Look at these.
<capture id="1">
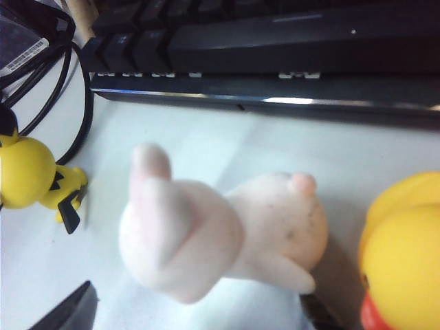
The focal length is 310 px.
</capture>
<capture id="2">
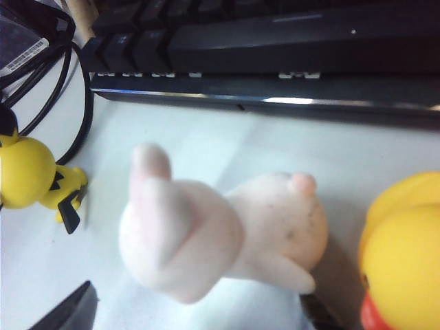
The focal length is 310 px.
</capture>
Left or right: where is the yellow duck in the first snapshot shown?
Right.
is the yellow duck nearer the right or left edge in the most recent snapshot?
Right.
